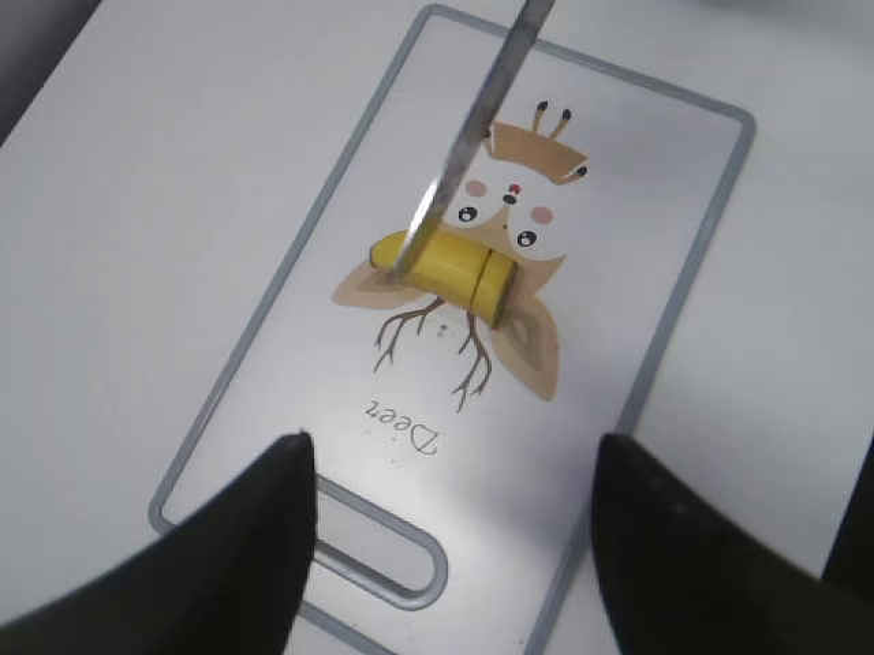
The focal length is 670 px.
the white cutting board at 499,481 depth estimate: 35.9 cm.
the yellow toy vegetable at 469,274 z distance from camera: 35.9 cm.
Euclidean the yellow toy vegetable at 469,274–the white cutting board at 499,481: 11.1 cm.
